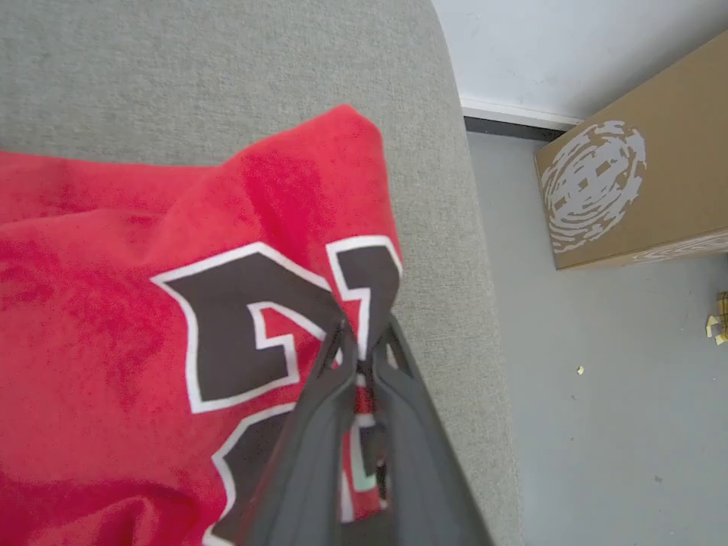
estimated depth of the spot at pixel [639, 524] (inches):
25.4
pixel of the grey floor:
[641, 424]
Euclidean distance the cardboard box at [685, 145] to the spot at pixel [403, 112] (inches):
18.7
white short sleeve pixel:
White short sleeve not found
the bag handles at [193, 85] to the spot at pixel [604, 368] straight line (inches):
Not in the image
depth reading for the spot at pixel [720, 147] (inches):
17.3
